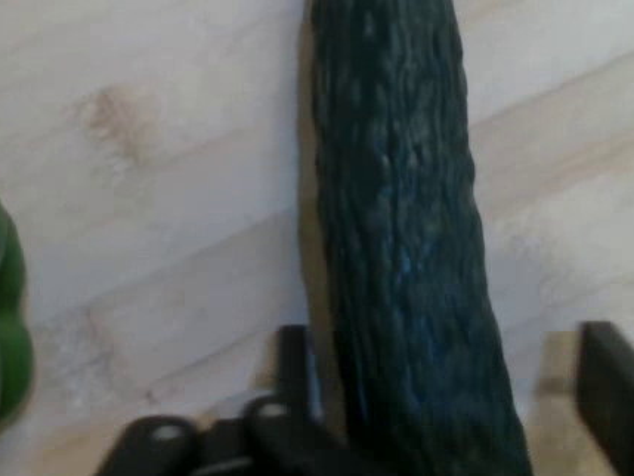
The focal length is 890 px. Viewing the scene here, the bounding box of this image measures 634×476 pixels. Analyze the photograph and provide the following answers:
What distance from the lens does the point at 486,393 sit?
0.590 ft

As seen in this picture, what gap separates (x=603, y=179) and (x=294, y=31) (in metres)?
0.086

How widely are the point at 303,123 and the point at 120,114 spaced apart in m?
0.046

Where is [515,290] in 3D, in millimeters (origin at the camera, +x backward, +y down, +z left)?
(-219, 13, -48)

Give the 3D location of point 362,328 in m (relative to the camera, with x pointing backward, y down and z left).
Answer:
(-0.183, 0.019, -0.009)

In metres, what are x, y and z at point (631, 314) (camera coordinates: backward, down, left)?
(-0.219, 0.018, -0.075)

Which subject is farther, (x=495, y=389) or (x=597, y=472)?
(x=597, y=472)

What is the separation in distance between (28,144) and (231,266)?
60 mm

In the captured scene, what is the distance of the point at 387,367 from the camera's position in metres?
0.179

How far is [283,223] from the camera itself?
0.219 meters

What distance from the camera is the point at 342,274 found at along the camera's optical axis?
0.188 metres

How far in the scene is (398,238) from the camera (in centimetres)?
18.3

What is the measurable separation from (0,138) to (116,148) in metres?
0.029

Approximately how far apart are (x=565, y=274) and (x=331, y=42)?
8.0 centimetres

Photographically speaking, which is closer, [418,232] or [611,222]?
[418,232]

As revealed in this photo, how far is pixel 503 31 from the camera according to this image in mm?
233

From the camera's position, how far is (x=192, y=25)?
229mm

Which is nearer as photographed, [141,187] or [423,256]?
[423,256]

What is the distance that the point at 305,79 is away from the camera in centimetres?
22.8

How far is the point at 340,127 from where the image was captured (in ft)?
0.634
